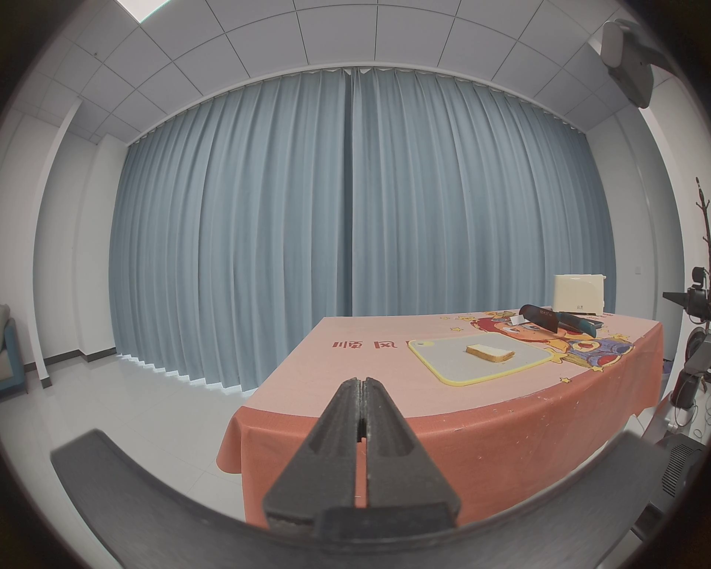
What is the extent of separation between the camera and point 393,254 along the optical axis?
4.061 ft

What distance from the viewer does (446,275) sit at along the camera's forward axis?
1.21 meters

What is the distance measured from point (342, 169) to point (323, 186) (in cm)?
18.1

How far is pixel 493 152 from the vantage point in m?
1.18

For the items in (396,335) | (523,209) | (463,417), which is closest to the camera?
(463,417)

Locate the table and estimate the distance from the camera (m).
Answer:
(419,396), 0.216 m

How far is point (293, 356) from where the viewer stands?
0.36 meters

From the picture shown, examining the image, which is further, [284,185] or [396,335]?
[284,185]

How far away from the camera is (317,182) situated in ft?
4.00

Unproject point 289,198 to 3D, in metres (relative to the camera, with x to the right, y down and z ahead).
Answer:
(-0.459, -0.603, 1.238)

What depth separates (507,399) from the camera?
0.18 metres

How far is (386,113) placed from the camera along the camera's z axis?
1.20m

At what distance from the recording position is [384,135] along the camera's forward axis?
3.904ft

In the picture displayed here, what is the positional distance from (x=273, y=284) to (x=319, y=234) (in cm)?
47.1

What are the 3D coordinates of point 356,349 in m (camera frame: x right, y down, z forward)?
(0.002, 0.138, 0.402)

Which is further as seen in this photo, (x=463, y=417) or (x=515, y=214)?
(x=515, y=214)

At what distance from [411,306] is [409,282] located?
162mm

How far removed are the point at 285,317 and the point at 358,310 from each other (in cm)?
50.6
